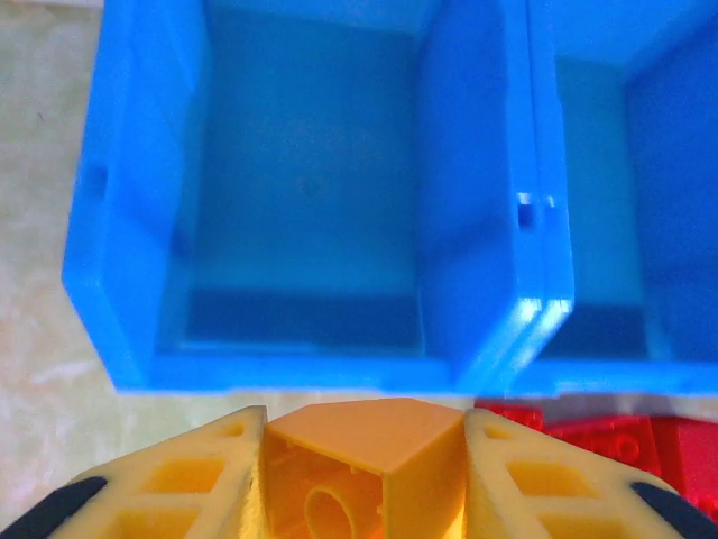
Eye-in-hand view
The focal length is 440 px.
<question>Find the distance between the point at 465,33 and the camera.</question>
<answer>approx. 0.207 meters</answer>
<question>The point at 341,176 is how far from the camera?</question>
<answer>approx. 0.261 meters</answer>
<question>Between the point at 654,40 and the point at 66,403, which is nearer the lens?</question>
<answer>the point at 66,403</answer>
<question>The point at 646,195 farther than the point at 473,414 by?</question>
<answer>approx. 0.198 meters</answer>
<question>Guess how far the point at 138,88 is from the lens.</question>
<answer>approx. 0.153 meters</answer>
